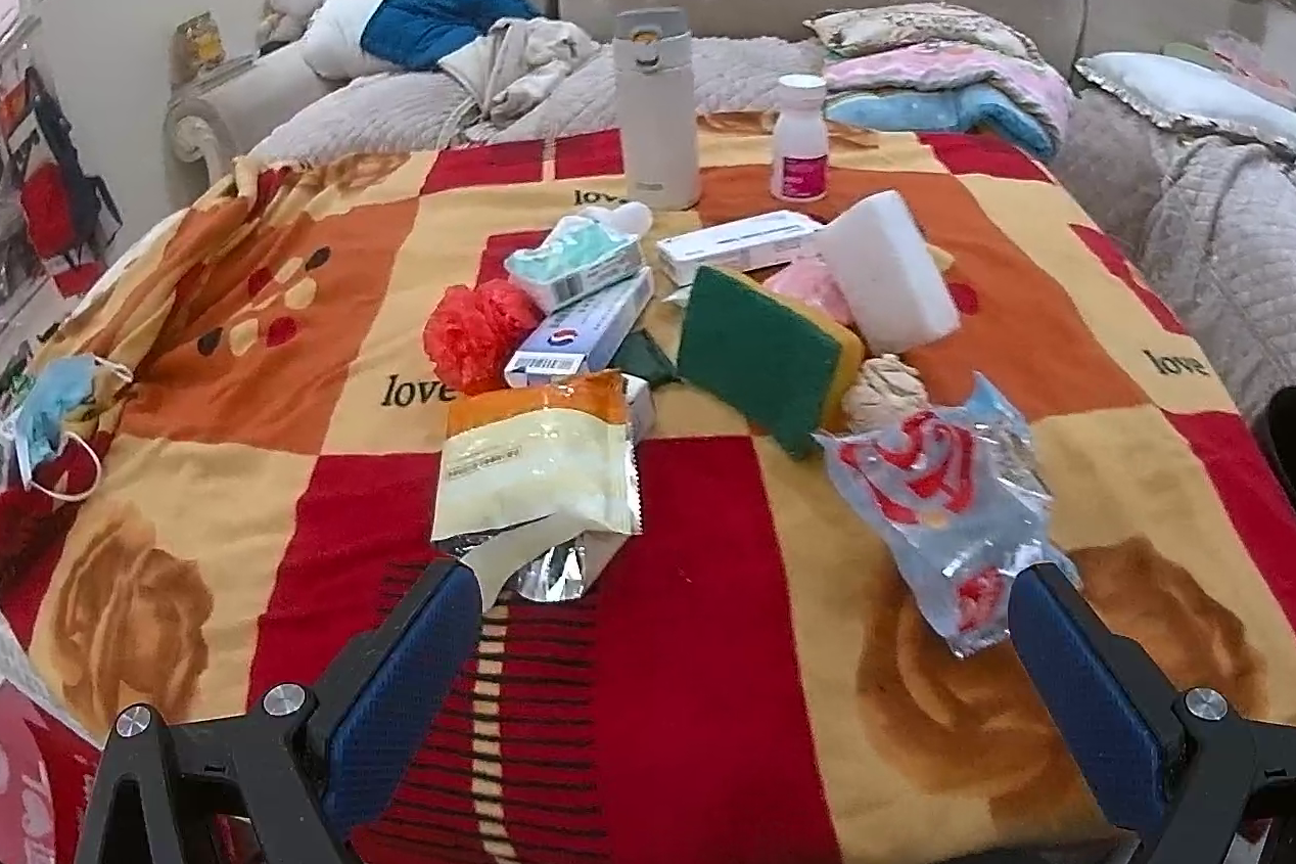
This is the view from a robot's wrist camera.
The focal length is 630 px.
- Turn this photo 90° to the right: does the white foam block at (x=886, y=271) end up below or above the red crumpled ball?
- Below
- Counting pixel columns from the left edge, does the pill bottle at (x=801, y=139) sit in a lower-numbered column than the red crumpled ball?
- No
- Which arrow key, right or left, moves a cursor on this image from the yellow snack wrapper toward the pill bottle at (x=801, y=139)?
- Right
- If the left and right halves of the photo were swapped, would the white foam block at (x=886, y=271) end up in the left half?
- Yes
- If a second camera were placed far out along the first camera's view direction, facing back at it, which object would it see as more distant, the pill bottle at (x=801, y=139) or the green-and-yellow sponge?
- The green-and-yellow sponge
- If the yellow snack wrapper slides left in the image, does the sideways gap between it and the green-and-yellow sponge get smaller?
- No
